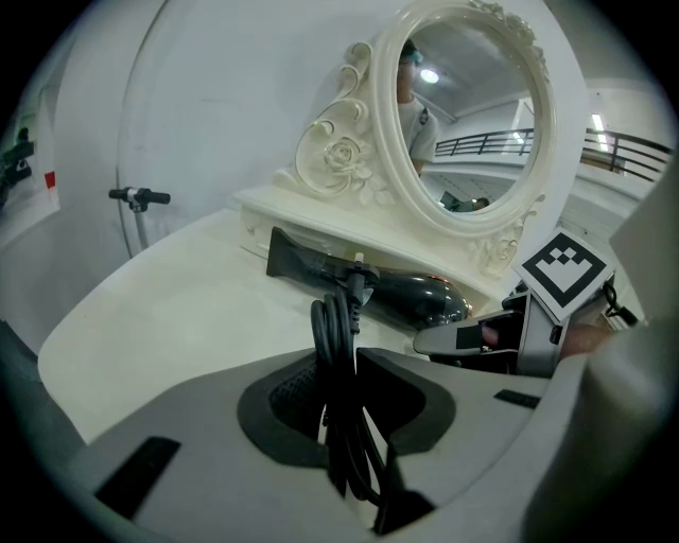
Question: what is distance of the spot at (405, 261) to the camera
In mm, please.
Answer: The estimated depth of the spot at (405, 261) from the camera is 252mm.

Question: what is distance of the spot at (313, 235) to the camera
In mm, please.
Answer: The estimated depth of the spot at (313, 235) from the camera is 223mm.

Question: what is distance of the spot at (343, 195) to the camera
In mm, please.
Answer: The estimated depth of the spot at (343, 195) from the camera is 301mm.

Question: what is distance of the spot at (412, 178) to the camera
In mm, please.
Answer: The estimated depth of the spot at (412, 178) from the camera is 270mm.

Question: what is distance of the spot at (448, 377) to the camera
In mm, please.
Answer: The estimated depth of the spot at (448, 377) from the camera is 55mm.

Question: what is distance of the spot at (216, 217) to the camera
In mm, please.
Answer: The estimated depth of the spot at (216, 217) from the camera is 287mm.

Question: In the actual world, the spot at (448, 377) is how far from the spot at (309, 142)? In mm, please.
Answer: The 3D distance between the spot at (448, 377) and the spot at (309, 142) comes to 349mm.

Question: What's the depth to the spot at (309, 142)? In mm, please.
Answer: Measured from the camera, the spot at (309, 142) is 241mm away.

